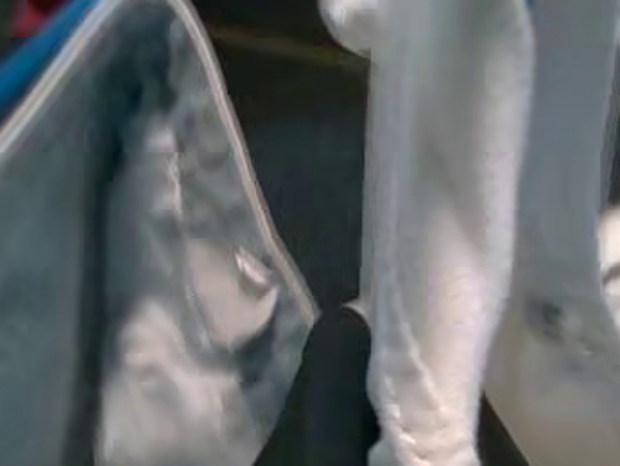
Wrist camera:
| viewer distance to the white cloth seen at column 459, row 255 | 0.062 m |
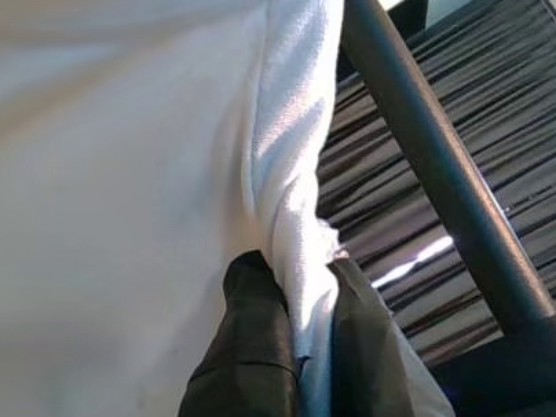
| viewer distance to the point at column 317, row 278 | 0.082 m |
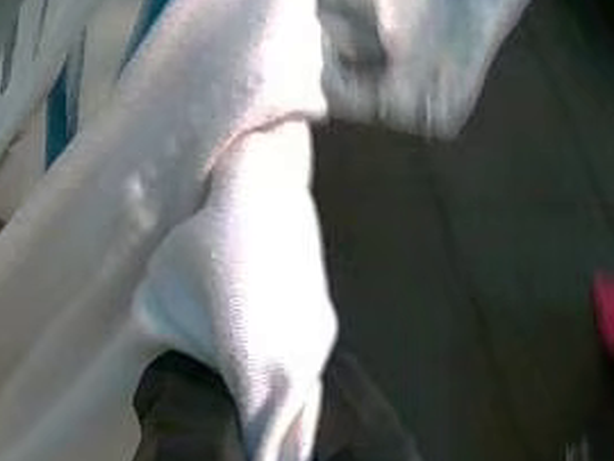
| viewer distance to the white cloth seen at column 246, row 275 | 0.086 m |
